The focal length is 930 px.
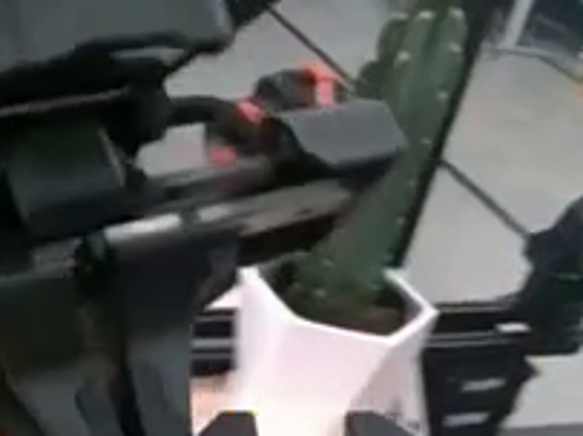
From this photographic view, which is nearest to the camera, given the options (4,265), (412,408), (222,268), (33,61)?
(33,61)

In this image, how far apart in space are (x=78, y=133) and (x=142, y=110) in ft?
0.047

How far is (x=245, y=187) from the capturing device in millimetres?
221

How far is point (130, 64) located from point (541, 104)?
5.054m

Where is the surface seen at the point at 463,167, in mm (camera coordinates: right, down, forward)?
(697, -198, 3923)

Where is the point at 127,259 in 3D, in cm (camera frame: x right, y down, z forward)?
(-3.5, 0.9, 19.3)

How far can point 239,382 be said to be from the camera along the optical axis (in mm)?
724

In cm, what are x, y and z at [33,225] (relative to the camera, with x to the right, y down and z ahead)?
(-5.2, 0.2, 18.3)

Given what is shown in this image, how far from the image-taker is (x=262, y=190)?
0.735 feet

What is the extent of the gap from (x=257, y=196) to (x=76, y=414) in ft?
0.225

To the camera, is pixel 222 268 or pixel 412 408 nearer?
pixel 222 268

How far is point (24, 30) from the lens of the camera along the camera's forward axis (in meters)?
0.145

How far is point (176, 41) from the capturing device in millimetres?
161

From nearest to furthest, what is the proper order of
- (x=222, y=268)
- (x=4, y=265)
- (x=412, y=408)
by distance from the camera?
(x=4, y=265) < (x=222, y=268) < (x=412, y=408)

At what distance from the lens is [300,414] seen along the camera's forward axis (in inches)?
26.70

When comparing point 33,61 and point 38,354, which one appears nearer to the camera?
point 33,61

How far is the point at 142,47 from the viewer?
6.24 inches

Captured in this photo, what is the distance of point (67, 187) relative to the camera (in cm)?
18.6

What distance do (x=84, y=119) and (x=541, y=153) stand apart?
427.5cm

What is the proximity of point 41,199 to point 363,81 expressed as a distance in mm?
453

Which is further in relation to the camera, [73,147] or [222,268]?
[222,268]

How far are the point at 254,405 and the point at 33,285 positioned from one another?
53.7 cm

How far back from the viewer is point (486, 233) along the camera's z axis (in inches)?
134.71
